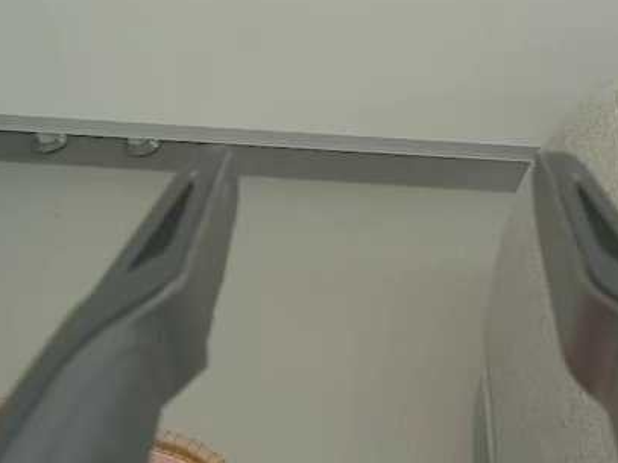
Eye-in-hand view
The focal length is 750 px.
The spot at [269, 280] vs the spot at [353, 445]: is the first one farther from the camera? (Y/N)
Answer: Y
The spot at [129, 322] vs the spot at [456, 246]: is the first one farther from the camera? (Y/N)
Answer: N
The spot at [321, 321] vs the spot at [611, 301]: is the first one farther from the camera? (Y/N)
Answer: Y
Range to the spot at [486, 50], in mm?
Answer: Around 690 mm
